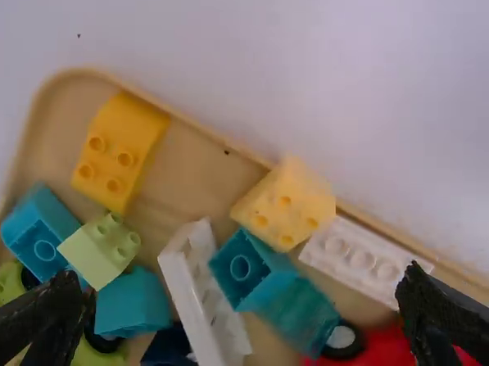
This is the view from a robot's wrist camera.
**Question:** In this picture, the orange-yellow block at column 121, row 148 is left of the gripper or right? Tell me briefly.
**Answer:** That's left.

**Question:** In this picture, the tan tray at column 190, row 129 is left of the gripper or right? Tell me briefly.
**Answer:** That's left.

**Question:** Robot self-check: advance 40 millimeters in gripper direction; still short of the orange-yellow block at column 121, row 148? Yes or no?
**Answer:** yes

**Question:** Does the TCP fall short of the tan tray at column 190, row 129 after 190 millimeters along its heading? Yes or no?
**Answer:** no

**Question:** Using the camera on my hand, how far up or down is the orange-yellow block at column 121, row 148 from where I point, in millimetres? Roughly is fine. Tell me briefly.
**Answer:** 13 millimeters up relative to the gripper axis.

